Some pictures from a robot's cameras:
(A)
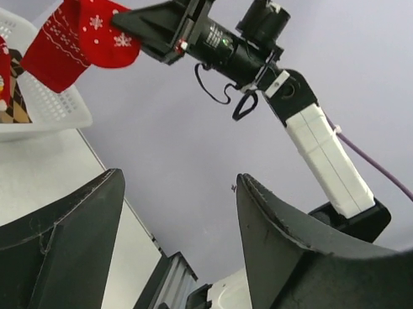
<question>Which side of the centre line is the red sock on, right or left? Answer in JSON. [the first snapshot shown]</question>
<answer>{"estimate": "left"}</answer>
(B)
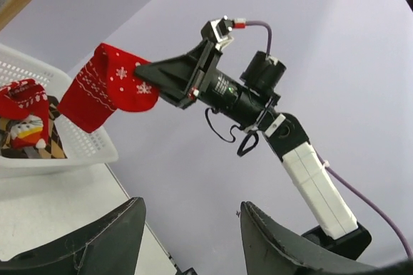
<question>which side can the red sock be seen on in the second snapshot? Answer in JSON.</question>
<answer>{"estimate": "left"}</answer>
